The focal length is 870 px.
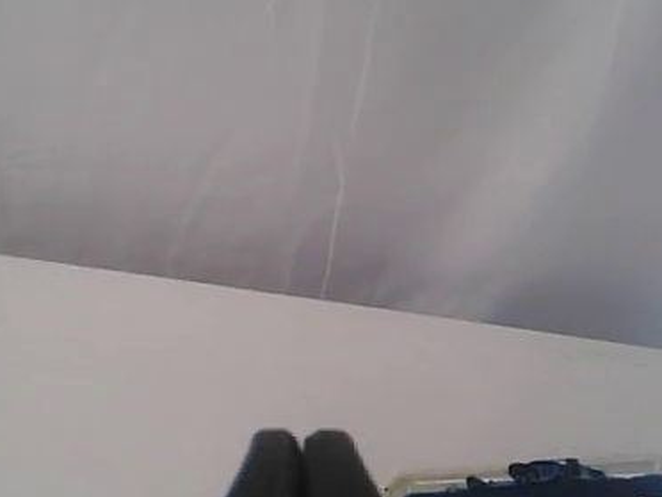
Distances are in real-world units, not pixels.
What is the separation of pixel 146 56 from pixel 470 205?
0.34 meters

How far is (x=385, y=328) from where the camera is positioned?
31.02 inches

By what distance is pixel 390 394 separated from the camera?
2.268ft

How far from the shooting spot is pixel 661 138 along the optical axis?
0.83 m

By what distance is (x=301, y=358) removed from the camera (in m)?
0.71

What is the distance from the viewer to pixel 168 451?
57.1 cm

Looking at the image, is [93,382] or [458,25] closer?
[93,382]

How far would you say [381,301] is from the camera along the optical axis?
35.83 inches

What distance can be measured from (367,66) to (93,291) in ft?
1.02

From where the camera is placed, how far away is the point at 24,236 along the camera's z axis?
83.7 cm

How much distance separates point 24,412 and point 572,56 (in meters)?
0.54

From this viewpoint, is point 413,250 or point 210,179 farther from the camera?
point 413,250

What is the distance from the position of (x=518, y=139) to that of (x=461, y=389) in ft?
0.82

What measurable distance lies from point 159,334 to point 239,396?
0.10 metres

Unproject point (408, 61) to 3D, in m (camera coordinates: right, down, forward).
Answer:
(0.068, -0.165, 0.780)

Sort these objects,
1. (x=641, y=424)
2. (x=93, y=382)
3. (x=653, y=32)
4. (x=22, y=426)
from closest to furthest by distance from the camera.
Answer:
(x=22, y=426) < (x=93, y=382) < (x=641, y=424) < (x=653, y=32)

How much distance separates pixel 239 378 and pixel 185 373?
0.134ft

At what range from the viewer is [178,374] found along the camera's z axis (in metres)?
0.66

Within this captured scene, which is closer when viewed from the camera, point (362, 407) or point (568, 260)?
point (362, 407)

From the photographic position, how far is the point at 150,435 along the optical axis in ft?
1.91

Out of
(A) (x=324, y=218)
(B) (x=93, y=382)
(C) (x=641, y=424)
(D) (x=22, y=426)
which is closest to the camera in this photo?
(D) (x=22, y=426)

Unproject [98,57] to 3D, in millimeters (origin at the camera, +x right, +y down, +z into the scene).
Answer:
(-202, -166, 758)

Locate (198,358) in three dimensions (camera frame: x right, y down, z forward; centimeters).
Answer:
(-10.4, 8.6, 68.0)
